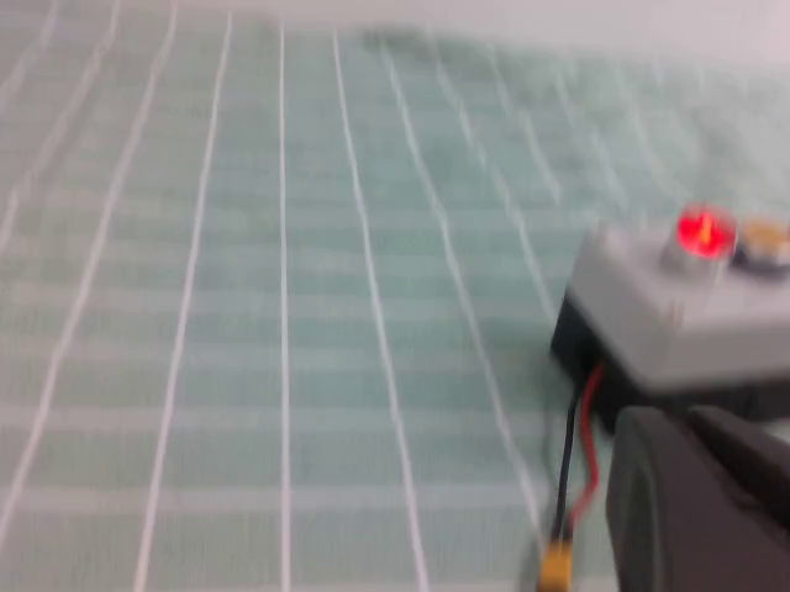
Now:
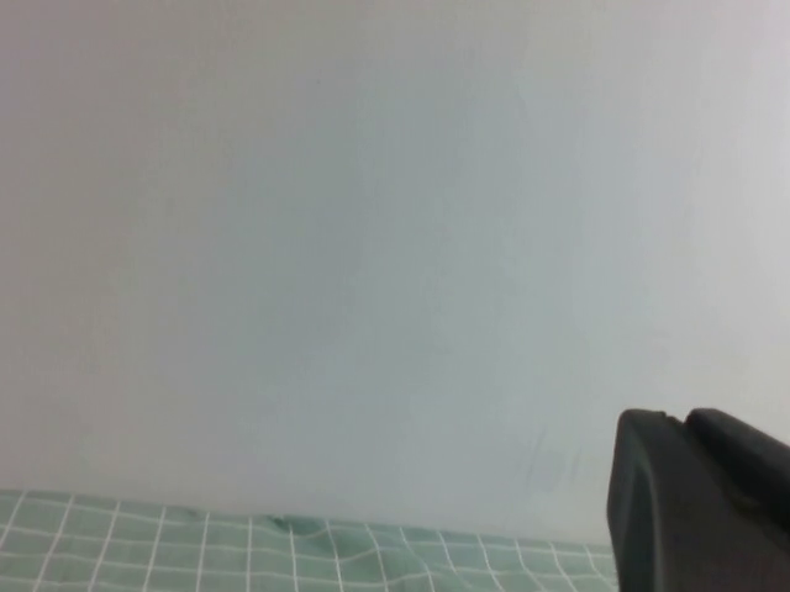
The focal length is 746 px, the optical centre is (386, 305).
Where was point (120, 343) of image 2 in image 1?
out of view
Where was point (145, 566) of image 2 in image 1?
[216, 70]
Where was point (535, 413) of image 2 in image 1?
out of view
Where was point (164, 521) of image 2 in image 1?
[233, 40]
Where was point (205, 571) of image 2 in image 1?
[287, 78]
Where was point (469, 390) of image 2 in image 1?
out of view
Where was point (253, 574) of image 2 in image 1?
[343, 83]
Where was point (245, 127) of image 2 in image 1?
out of view
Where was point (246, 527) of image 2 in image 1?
[328, 49]
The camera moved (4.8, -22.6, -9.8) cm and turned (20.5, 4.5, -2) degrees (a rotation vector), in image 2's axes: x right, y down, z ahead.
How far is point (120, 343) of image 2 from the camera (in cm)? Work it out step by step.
Same point in image 1: out of view, so can't triangulate
Estimated depth ≈ 74.6 cm
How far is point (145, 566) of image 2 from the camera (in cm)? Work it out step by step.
Same point in image 1: (216, 70)
Lens distortion: small
With the camera's turn undone = (216, 70) rotated by (-20.5, -4.5, 2) degrees = (166, 336)
Parallax in y = 336 - 566 = -230 px
Pixels from centre = 336 - 305 = 31 px
Depth = (focal length × move down - pixels from centre × move ahead) / parallax = (746 × (-22.6) - 31 × (-9.8)) / (-230) = (-16859.6 - (-303.8)) / (-230) = -16555.8 / (-230) = 72.0 cm
